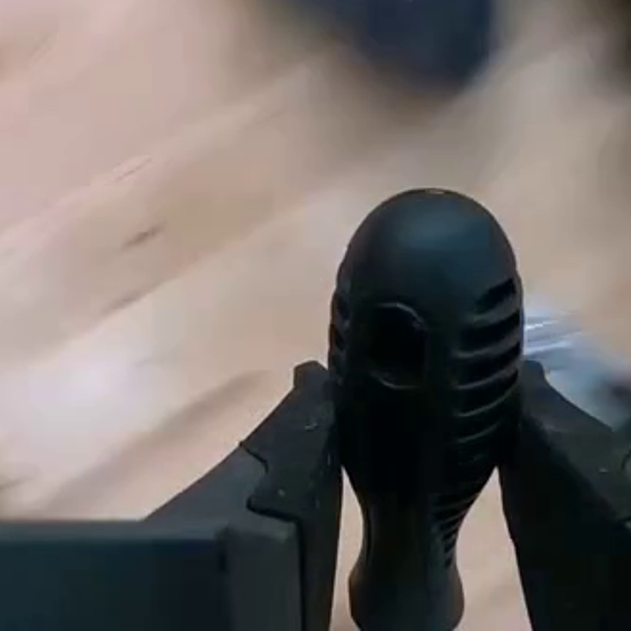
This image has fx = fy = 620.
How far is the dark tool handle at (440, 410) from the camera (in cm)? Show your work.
Actual span: about 2.4 cm
Edge pixels: (338, 410), (513, 410)
Span in the image = 513 - 338 = 175 px
Depth = focal length * actual span / span in the image = 620 * 2.4 / 175 = 8.5 cm
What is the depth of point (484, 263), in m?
0.08
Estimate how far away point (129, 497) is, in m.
0.22
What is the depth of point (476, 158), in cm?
23.4
